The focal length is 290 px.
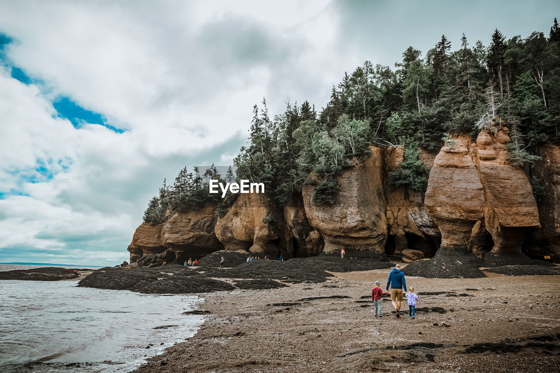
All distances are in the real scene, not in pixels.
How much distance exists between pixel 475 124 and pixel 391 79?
1946 centimetres

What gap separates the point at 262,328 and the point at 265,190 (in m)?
31.2

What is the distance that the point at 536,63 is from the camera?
32719mm

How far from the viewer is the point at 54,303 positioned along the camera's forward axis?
51.3 feet

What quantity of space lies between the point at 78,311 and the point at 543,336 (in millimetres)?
16465

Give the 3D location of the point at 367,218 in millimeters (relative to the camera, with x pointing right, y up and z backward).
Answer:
(9069, -3347, -29797)

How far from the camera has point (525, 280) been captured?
16438mm

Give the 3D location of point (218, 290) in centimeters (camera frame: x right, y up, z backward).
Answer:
(-408, -696, -1927)

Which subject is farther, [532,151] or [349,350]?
[532,151]

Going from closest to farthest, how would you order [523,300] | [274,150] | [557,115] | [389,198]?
1. [523,300]
2. [557,115]
3. [389,198]
4. [274,150]

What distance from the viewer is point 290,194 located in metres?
37.5

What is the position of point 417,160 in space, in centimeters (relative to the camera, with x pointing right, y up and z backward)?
(1541, 294, -3228)

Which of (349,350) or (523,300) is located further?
(523,300)

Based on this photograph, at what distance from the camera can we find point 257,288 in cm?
1930

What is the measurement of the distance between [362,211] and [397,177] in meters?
6.45

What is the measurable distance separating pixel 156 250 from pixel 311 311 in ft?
165

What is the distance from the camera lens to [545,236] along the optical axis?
23.9m

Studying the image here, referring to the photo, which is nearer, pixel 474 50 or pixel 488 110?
pixel 488 110

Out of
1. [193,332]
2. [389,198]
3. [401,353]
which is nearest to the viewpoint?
[401,353]

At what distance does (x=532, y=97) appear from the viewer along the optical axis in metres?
27.7

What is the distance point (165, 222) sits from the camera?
51.5m

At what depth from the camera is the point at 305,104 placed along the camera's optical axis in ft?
170

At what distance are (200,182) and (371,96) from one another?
98.0ft
